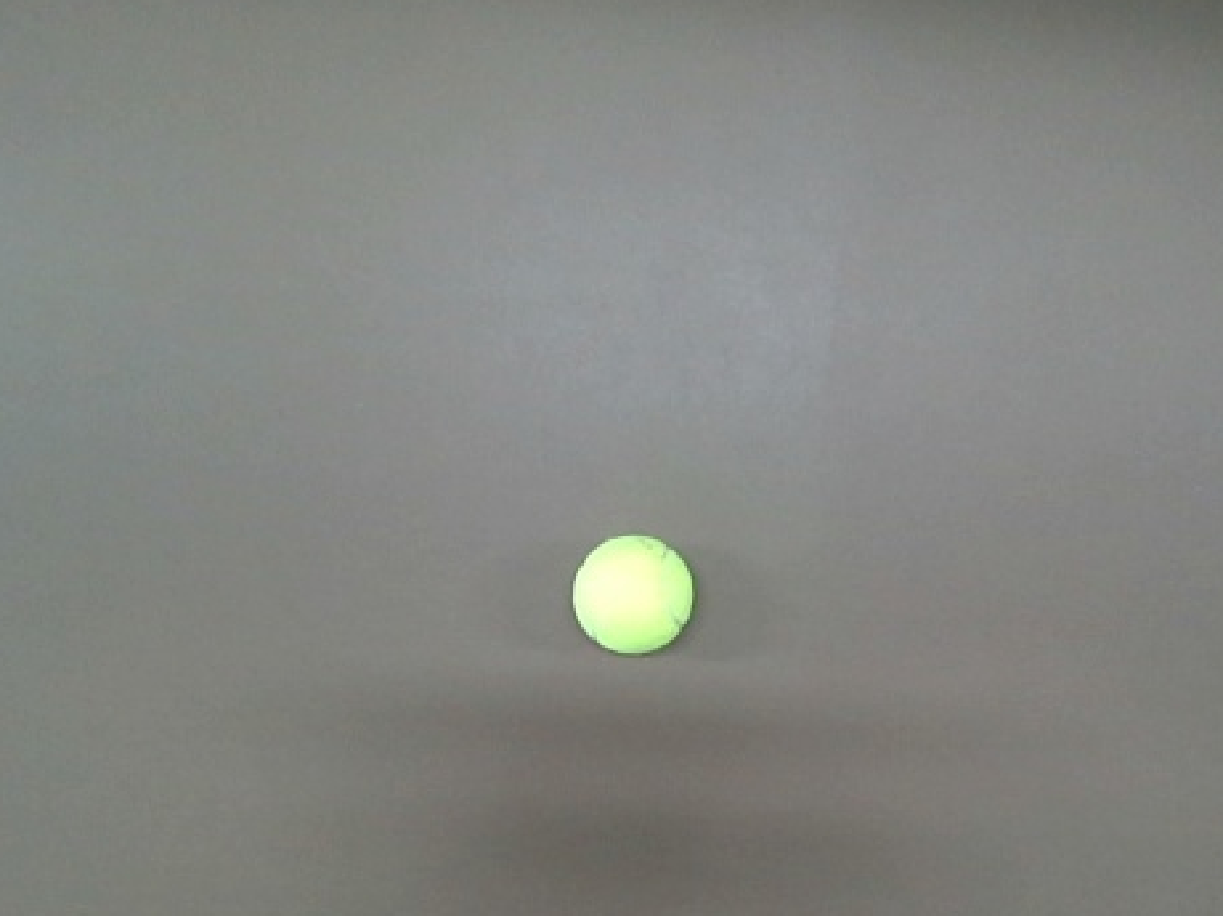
Side to side, the width of the yellow-green tennis ball is about 0.065 m.
The distance between the lens and the yellow-green tennis ball is 0.553 m.
